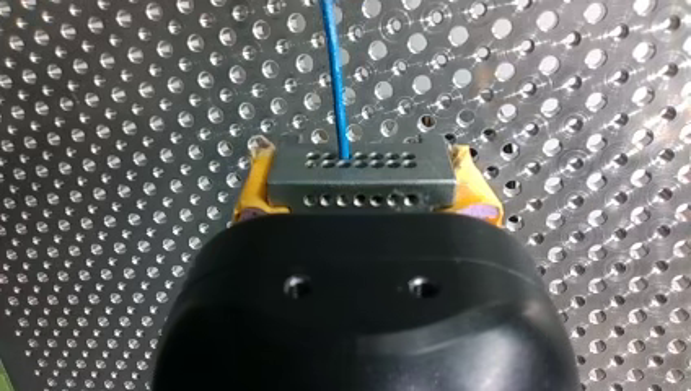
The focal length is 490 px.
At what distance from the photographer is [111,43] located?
28.4cm

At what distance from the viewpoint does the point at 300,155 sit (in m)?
0.121

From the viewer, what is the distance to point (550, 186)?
0.255 meters

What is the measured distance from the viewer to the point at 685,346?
0.884ft

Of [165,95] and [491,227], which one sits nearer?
[491,227]

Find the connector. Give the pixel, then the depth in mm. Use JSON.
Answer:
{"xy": [359, 173], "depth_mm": 114}

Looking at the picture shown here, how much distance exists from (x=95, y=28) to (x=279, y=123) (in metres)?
0.121

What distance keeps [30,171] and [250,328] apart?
0.335 meters

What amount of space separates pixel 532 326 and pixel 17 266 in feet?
1.350

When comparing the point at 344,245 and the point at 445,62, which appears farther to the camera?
the point at 445,62

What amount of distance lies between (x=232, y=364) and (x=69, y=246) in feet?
1.109

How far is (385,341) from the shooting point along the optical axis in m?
0.066

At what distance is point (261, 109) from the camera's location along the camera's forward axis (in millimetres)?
277

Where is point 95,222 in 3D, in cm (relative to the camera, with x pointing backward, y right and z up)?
(-33.8, -17.2, -1.5)

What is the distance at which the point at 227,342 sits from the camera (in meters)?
0.070

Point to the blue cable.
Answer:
(334, 74)

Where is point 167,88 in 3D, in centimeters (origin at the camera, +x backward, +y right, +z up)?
(-28.6, -10.4, 6.5)

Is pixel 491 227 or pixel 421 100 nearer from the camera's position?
pixel 491 227

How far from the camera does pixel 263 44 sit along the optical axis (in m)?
0.262
